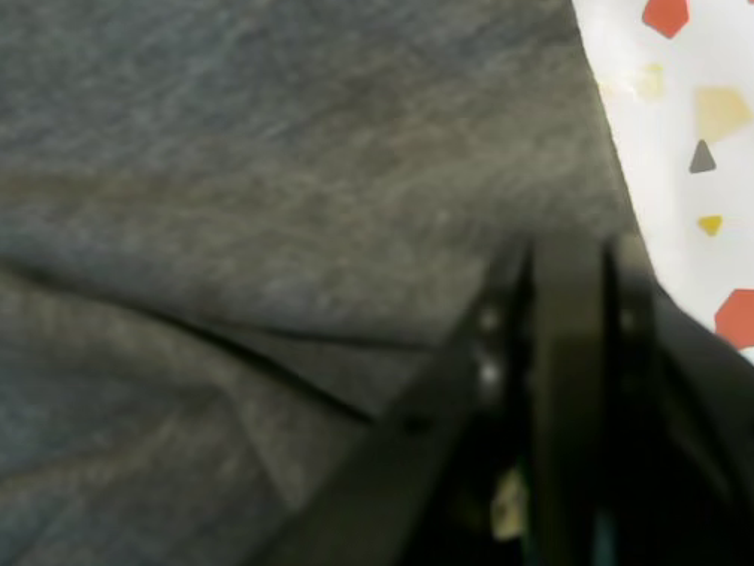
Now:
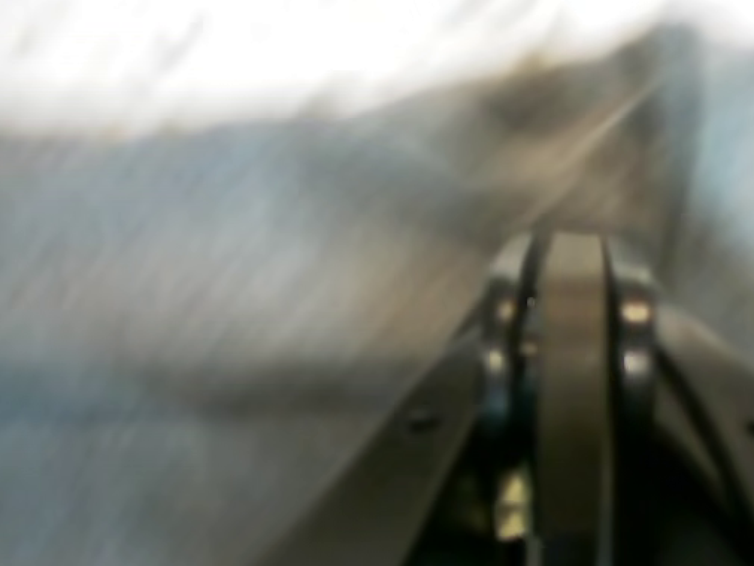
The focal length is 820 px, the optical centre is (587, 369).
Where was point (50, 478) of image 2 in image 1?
out of view
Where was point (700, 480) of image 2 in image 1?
on the gripper
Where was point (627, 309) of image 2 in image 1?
moved
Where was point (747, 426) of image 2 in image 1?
on the gripper
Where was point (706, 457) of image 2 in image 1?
on the gripper
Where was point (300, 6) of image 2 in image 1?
out of view
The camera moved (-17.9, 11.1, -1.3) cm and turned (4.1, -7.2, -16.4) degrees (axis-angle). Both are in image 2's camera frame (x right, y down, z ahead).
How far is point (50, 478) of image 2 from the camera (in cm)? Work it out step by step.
Match in image 1: out of view, so can't triangulate
Depth by eye: about 17.6 cm
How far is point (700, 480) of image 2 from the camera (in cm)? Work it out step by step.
Match in image 1: it moves with the camera, so can't triangulate
Depth by eye: about 8.4 cm
